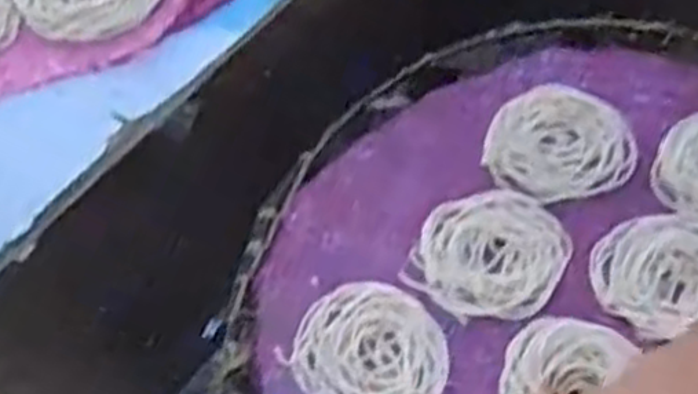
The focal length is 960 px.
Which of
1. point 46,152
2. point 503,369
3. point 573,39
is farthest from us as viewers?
point 573,39

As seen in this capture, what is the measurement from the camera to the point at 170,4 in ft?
1.820

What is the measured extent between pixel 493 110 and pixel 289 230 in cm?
13.3

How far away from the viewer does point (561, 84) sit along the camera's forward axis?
21.21 inches

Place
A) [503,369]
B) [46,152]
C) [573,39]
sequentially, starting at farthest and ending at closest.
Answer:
[573,39]
[46,152]
[503,369]

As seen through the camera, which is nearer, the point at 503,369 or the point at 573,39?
the point at 503,369

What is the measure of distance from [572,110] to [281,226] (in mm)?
172

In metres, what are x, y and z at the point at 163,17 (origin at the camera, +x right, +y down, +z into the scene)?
(-0.101, -0.099, 0.551)

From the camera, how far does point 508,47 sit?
55.4cm

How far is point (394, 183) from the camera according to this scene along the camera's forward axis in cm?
51.6

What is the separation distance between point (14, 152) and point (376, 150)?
0.181 m

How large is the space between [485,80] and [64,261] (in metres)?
0.245

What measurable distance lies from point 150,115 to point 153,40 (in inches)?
1.94

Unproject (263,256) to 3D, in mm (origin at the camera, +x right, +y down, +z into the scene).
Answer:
(-42, 30, 493)

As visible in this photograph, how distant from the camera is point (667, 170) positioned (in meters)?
0.502

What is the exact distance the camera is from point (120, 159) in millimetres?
509

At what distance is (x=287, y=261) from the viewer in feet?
1.602

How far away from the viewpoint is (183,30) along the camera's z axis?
1.787 ft

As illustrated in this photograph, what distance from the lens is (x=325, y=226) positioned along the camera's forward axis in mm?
502

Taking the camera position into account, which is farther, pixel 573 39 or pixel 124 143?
pixel 573 39

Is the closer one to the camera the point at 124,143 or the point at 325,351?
the point at 325,351

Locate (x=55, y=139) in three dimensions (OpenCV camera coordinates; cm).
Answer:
(-14.5, -2.8, 50.4)

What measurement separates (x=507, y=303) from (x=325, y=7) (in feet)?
0.725
